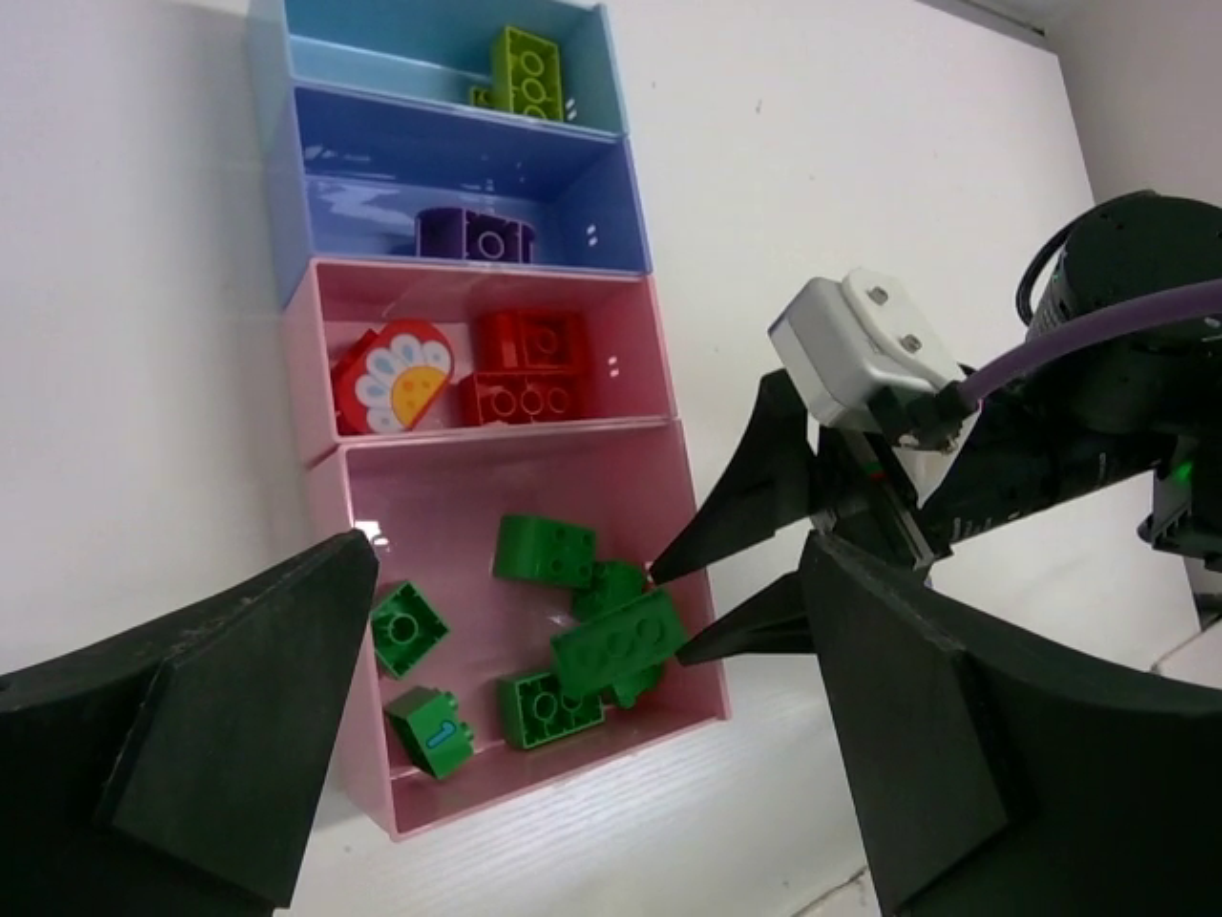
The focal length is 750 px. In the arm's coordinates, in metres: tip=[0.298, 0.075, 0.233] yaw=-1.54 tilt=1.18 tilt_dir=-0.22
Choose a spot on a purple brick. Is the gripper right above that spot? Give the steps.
Purple brick: at (474, 232)
Where the gripper would land: (346, 607)
Offset right in the image ≈ 0.040 m
Offset up in the image ≈ 0.182 m
Image right, in the arm's axes = (cos(yaw), sin(yaw)) = (cos(-1.54), sin(-1.54)) = (0.031, -1.000)
Image up, in the arm's axes = (-sin(yaw), cos(yaw)) = (1.000, 0.031)
Move = offset right × image right + offset up × image up = 0.040 × (0.031, -1.000) + 0.182 × (1.000, 0.031) = (0.183, -0.034) m
New position = tip + move = (0.298, 0.075) + (0.183, -0.034) = (0.481, 0.041) m
Length of the move = √(0.183² + (-0.034)²) = 0.186 m
Lined up (within 0.02 m)? 0.186 ≥ 0.02, so no
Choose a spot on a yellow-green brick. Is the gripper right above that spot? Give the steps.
Yellow-green brick: at (526, 67)
Where the gripper would land: (346, 607)
Offset right in the image ≈ 0.060 m
Offset up in the image ≈ 0.278 m
Image right, in the arm's axes = (cos(yaw), sin(yaw)) = (cos(-1.54), sin(-1.54)) = (0.031, -1.000)
Image up, in the arm's axes = (-sin(yaw), cos(yaw)) = (1.000, 0.031)
Move = offset right × image right + offset up × image up = 0.060 × (0.031, -1.000) + 0.278 × (1.000, 0.031) = (0.280, -0.051) m
New position = tip + move = (0.298, 0.075) + (0.280, -0.051) = (0.578, 0.024) m
Length of the move = √(0.280² + (-0.051)²) = 0.285 m
Lined up (within 0.02 m)? 0.285 ≥ 0.02, so no
